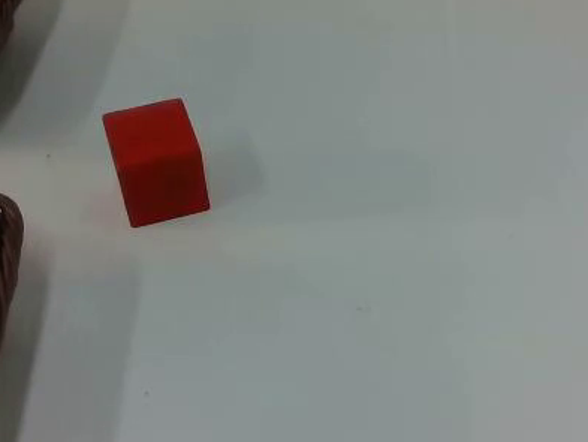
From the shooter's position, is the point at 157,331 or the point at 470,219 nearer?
the point at 157,331

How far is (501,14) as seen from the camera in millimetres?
682

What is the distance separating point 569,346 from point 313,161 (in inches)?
7.89

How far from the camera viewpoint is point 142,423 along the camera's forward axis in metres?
0.450

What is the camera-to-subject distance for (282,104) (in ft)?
2.042

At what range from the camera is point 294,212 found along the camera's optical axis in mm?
551

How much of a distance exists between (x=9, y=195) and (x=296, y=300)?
7.83 inches

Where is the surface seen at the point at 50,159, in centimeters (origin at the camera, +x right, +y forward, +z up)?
(-15.6, 59.3, 3.9)

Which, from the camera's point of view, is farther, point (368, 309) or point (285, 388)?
point (368, 309)

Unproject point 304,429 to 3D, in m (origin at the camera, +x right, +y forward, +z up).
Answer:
(0.005, 0.443, -0.103)

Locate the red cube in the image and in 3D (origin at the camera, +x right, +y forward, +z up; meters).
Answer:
(156, 162), at (-0.077, 0.517, 0.032)

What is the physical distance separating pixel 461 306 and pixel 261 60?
255 millimetres

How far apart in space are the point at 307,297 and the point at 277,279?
0.022 m

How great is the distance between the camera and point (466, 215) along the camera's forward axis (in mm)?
542

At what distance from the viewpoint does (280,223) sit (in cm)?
54.4

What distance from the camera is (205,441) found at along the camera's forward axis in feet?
1.446

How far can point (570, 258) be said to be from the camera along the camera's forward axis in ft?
1.684

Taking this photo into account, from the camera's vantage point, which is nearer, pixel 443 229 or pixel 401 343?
pixel 401 343
